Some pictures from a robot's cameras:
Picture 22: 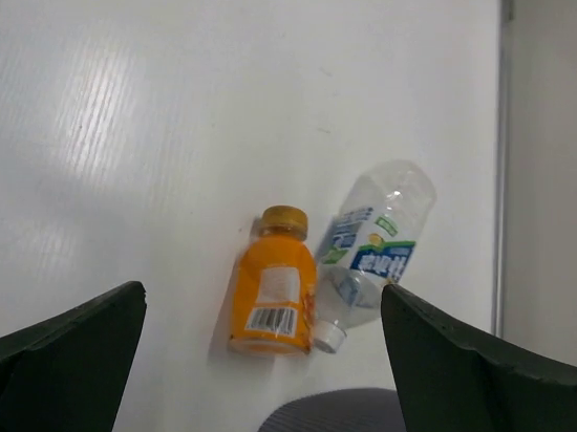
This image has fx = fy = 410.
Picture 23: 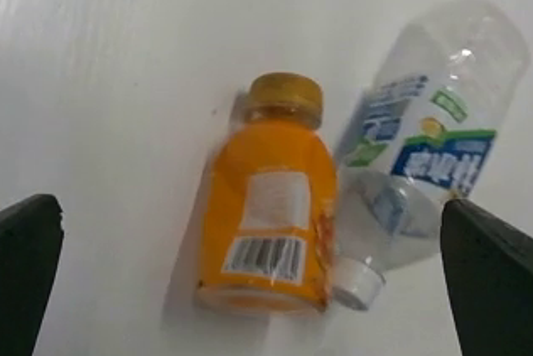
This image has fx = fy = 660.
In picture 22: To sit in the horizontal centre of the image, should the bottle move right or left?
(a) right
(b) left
(b) left
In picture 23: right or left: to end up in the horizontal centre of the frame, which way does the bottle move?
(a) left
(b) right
(a) left
